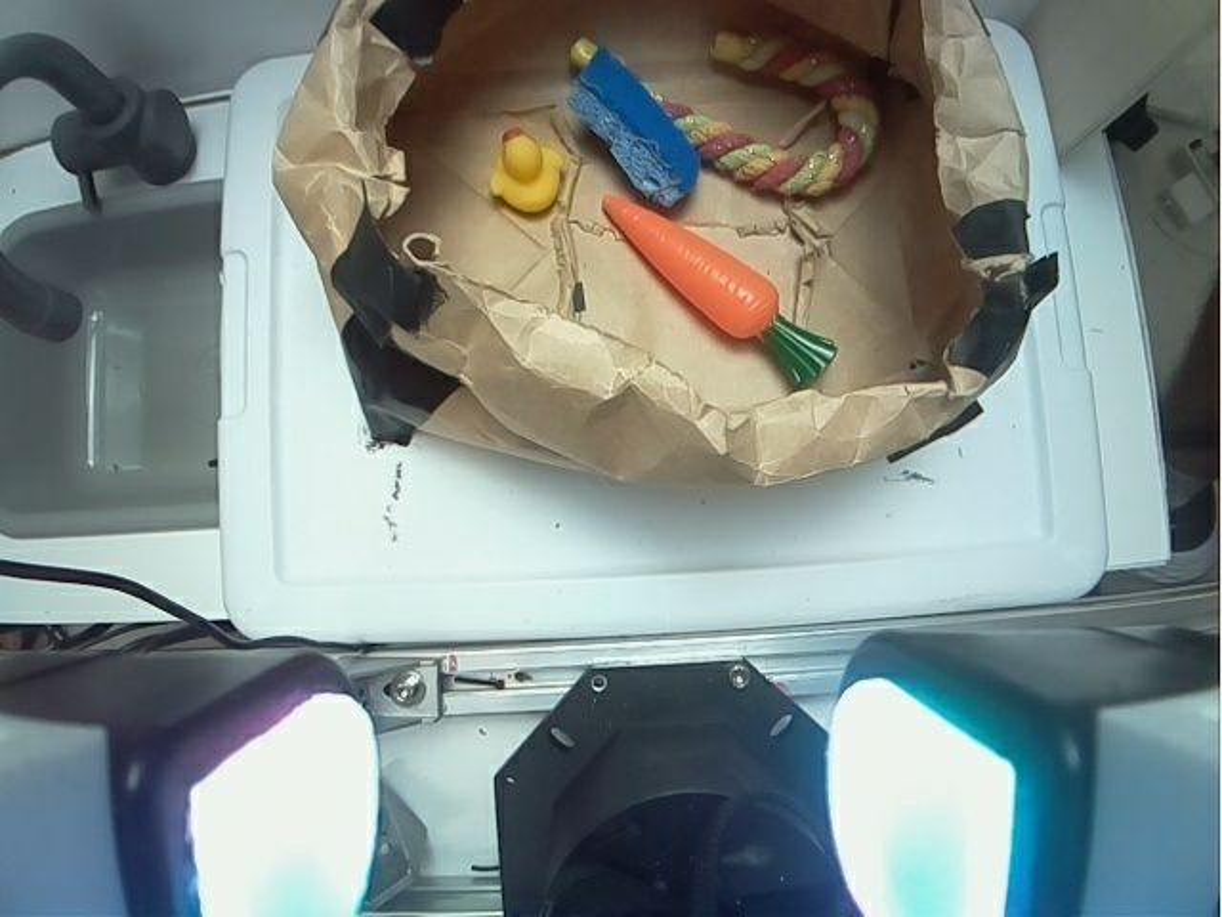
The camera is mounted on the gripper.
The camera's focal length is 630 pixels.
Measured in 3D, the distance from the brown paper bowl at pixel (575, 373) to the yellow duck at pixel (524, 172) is 6 inches.
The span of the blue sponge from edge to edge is 1 inch.
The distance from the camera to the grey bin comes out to 12 inches.
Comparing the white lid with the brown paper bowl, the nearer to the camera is the brown paper bowl.
